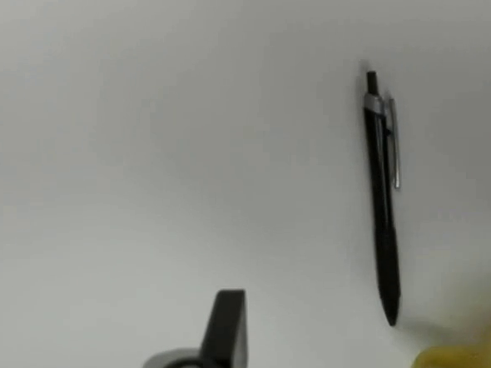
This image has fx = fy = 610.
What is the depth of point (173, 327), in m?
0.39
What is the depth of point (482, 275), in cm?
33.0
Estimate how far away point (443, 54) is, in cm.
28.9
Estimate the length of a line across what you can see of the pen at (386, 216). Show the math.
Physical span ~ 13.8 cm
Edge pixels: (376, 74), (395, 323)
Span in pixels = sqrt((395 - 376)**2 + (323 - 74)**2) = 250 px
